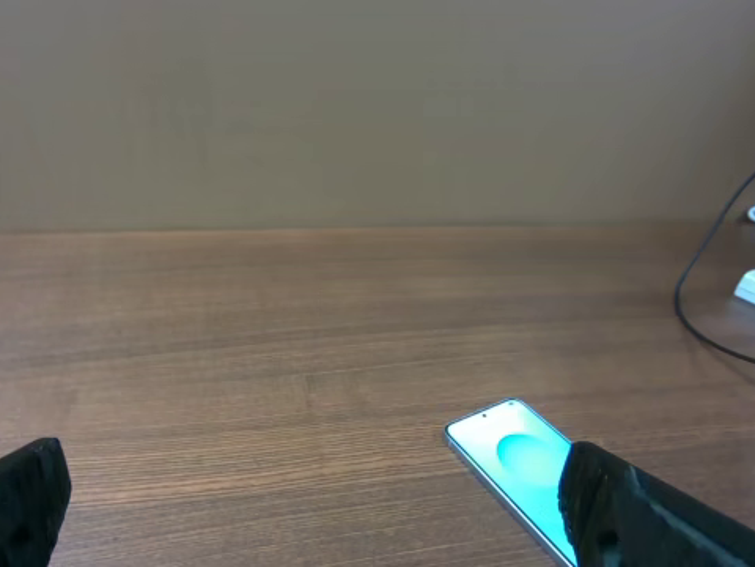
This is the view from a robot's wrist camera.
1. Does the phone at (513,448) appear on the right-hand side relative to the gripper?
yes
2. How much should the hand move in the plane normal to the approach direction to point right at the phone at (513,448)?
Go 121 millimetres to the right and 163 millimetres down.
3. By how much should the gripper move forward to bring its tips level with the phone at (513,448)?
That'd be 175 millimetres.
